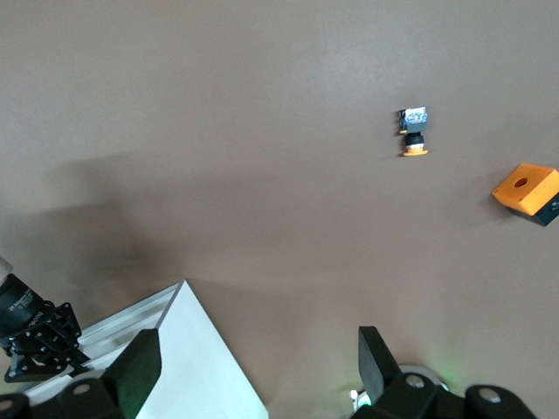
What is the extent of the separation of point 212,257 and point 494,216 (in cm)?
52.4

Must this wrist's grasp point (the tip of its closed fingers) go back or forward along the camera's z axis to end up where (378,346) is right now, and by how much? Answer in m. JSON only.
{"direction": "back", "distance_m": 0.036}

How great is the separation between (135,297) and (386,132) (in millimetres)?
555

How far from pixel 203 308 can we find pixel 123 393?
1.860 ft

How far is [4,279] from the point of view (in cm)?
45.1

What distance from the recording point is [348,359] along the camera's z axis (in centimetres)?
69.4

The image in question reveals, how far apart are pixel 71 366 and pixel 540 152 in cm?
83.8

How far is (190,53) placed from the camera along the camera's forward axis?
537 millimetres

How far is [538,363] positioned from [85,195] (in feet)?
3.131

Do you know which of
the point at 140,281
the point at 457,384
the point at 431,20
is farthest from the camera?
the point at 457,384

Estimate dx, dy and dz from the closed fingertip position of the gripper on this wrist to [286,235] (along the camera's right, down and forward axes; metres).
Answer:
(0.020, -0.015, 0.456)

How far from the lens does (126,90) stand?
0.551m

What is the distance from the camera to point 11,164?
0.581 meters

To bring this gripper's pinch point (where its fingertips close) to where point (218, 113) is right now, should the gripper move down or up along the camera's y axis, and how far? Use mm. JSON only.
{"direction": "up", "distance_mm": 223}

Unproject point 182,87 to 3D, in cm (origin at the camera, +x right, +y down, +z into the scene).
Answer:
(-16.3, -20.2, 55.1)

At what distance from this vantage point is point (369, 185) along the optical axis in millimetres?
596

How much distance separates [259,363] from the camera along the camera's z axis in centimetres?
69.4

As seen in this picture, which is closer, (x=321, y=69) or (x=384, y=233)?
(x=321, y=69)

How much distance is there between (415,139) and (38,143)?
63.3cm

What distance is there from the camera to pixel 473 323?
26.51 inches

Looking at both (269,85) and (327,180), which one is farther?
(327,180)

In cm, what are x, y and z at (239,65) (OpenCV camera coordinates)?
(-6.8, -23.4, 54.3)

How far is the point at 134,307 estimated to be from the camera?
0.622 meters

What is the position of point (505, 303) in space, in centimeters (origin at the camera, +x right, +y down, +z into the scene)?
(44.1, 18.3, 66.1)

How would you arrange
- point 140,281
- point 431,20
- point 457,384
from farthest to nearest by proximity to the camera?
1. point 457,384
2. point 140,281
3. point 431,20

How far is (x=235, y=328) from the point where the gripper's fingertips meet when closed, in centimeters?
54.2
